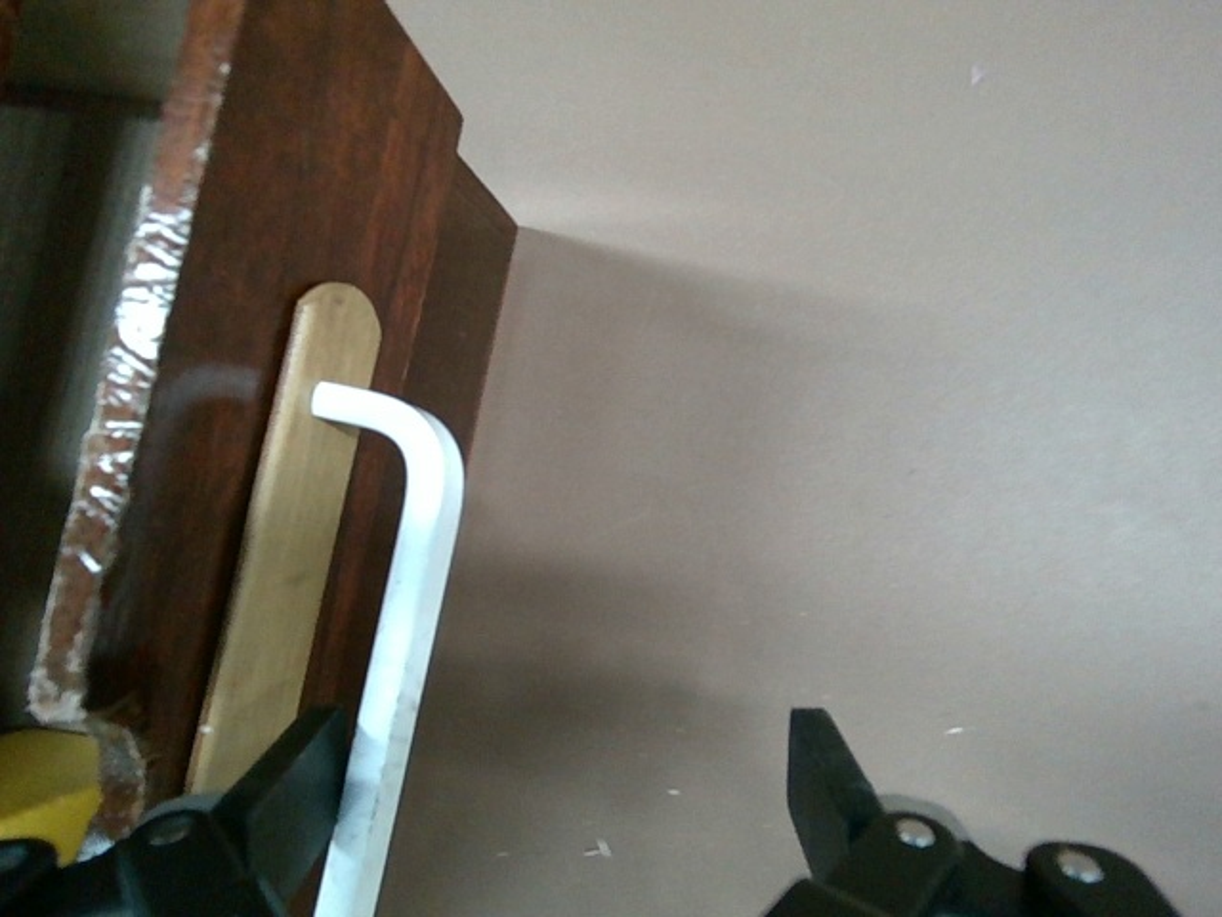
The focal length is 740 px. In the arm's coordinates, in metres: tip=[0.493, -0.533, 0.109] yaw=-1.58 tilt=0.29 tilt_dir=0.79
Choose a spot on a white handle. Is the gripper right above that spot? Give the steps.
White handle: pixel (426, 535)
Where the gripper would land: (658, 664)
Error right in the picture ≈ -0.017 m
Error up in the picture ≈ 0.047 m
Picture right, in the arm's axes = (cos(yaw), sin(yaw)) = (cos(-1.58), sin(-1.58)) = (-0.009, -1.000)
Picture up, in the arm's axes = (-sin(yaw), cos(yaw)) = (1.000, -0.009)
Move = error right * picture right + error up * picture up = -0.017 * (-0.009, -1.000) + 0.047 * (1.000, -0.009) = (0.047, 0.017) m
Target = tip + move = (0.493, -0.533) + (0.047, 0.017) = (0.540, -0.516) m
Length of the move = sqrt(0.047^2 + 0.017^2) = 0.050 m
Lined up (within 0.02 m)? 0.050 >= 0.02, so no
